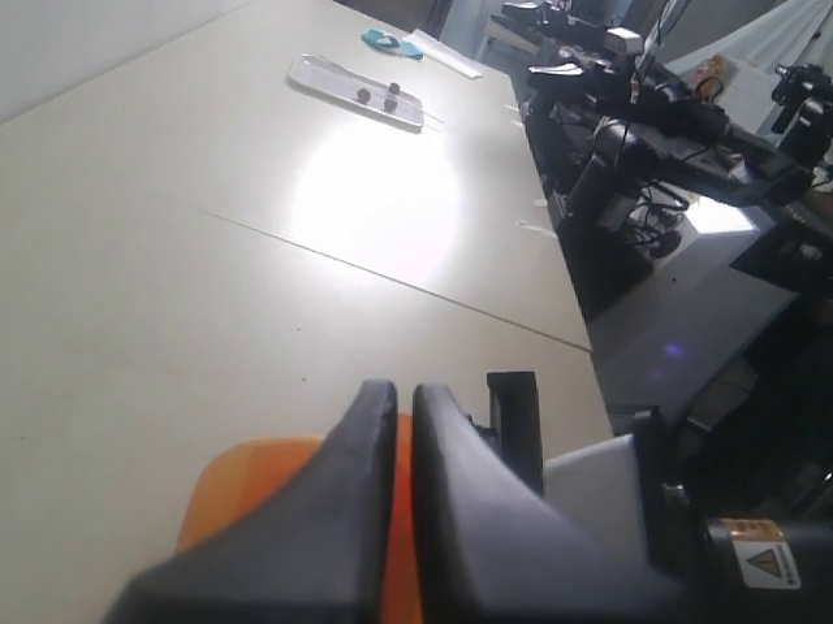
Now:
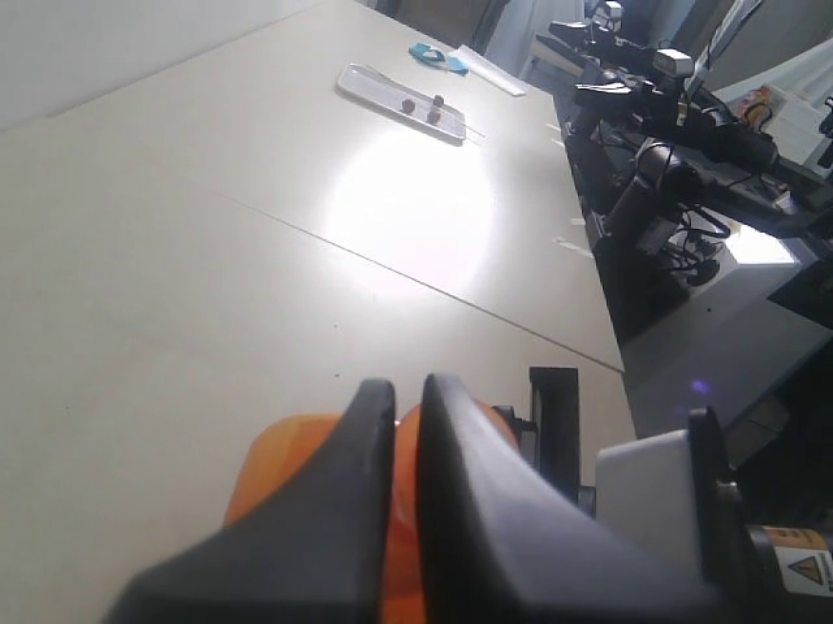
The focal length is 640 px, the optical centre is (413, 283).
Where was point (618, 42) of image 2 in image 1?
[571, 20]
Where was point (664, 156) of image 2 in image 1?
[620, 134]
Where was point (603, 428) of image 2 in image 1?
[574, 410]
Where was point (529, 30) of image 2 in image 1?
[483, 11]
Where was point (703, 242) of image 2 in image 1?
[664, 214]
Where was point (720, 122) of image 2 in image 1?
[673, 98]
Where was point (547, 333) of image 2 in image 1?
[514, 319]
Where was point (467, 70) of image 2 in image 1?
[422, 55]
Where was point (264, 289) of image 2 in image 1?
[225, 296]
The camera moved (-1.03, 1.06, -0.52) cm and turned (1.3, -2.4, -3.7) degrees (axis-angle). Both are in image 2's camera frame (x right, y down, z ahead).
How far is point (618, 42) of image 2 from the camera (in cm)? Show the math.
In image 1: (571, 20)
Lens distortion: small
Without the rotation = (571, 20) rotated by (-1.3, 2.4, 3.7) degrees = (615, 45)
Parallax in x = 615 − 618 = -3 px, too small to triangulate
Depth by eye ≈ 166.7 cm
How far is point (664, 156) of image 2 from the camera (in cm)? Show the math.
In image 1: (620, 134)
Lens distortion: small
Without the rotation = (620, 134) rotated by (-1.3, 2.4, 3.7) degrees = (658, 162)
Parallax in x = 658 − 664 = -6 px, too small to triangulate
Depth by eye ≈ 107.8 cm
